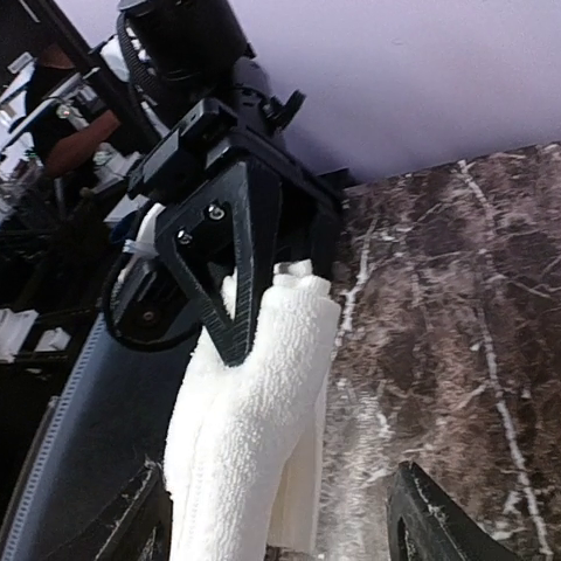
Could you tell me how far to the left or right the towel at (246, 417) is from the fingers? Left: 1.0cm
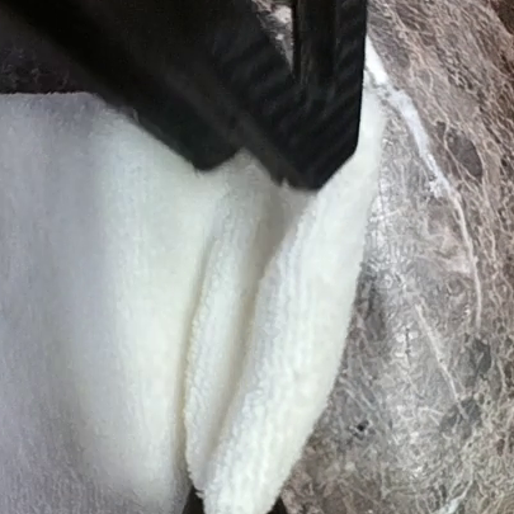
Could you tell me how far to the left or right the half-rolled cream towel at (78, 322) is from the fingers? Left: 3.7cm
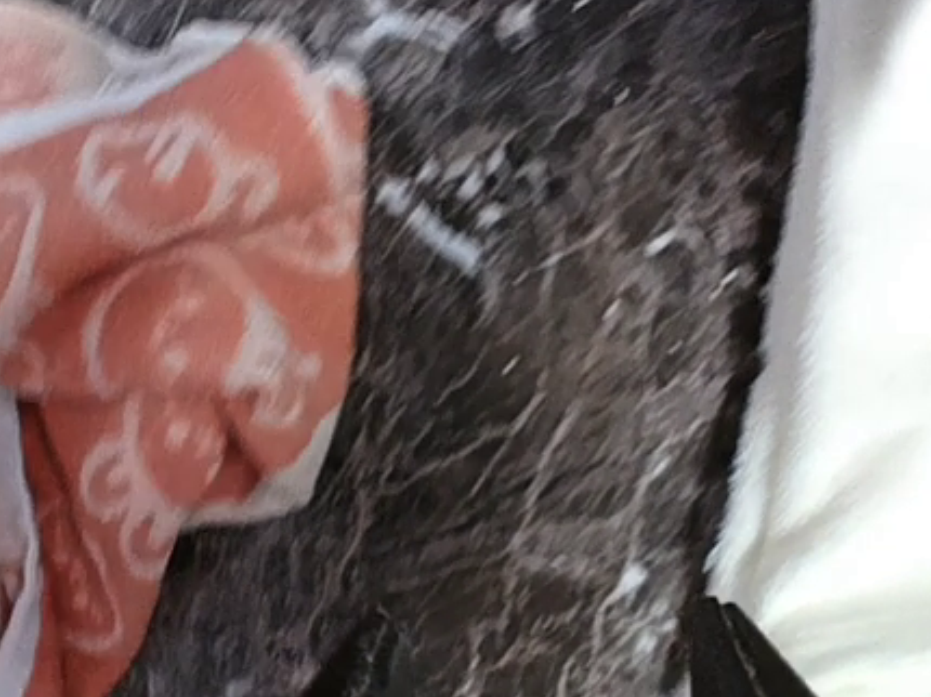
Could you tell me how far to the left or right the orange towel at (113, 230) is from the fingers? Left: 9.8cm
